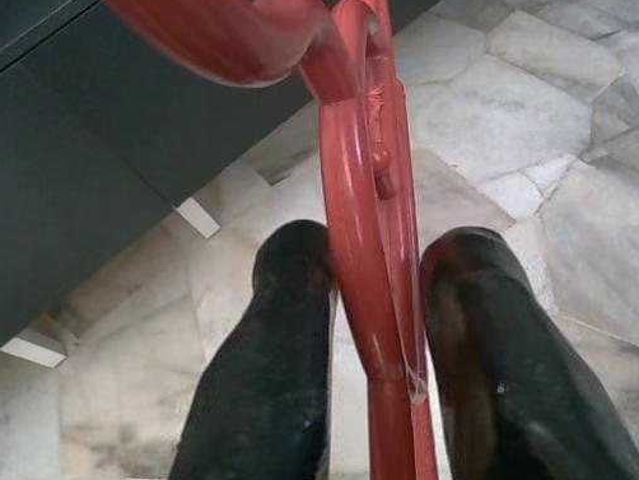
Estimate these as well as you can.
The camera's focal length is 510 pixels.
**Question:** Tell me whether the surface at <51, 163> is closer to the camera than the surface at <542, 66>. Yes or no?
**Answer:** yes

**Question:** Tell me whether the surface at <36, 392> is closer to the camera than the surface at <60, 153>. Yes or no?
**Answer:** no

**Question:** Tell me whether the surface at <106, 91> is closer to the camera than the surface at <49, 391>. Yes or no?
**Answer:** yes

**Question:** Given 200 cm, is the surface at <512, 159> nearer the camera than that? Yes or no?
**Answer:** yes

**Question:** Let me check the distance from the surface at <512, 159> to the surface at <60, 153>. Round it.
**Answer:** about 67 cm

